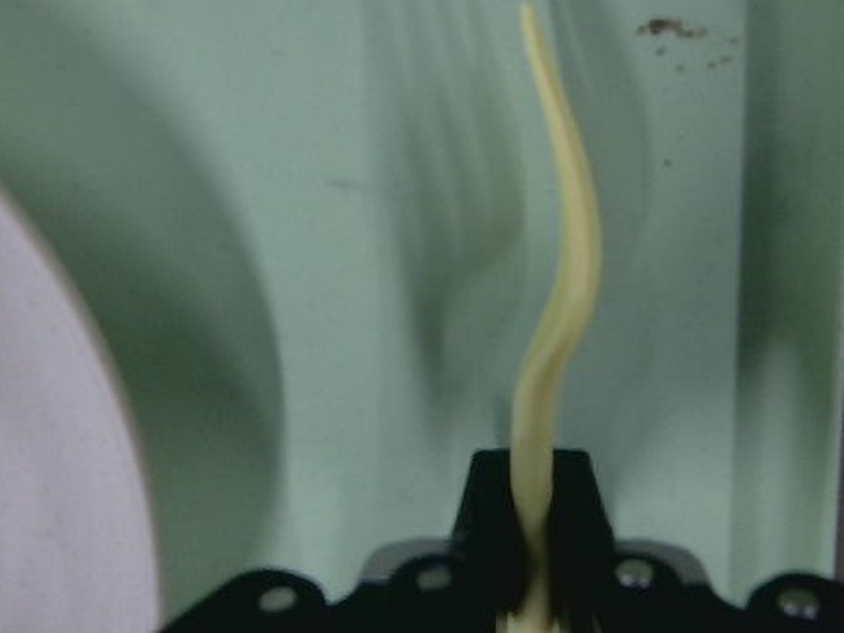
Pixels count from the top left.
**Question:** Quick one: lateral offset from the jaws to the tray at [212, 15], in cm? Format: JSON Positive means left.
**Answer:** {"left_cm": 5.3}

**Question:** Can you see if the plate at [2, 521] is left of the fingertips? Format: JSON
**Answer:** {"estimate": true}

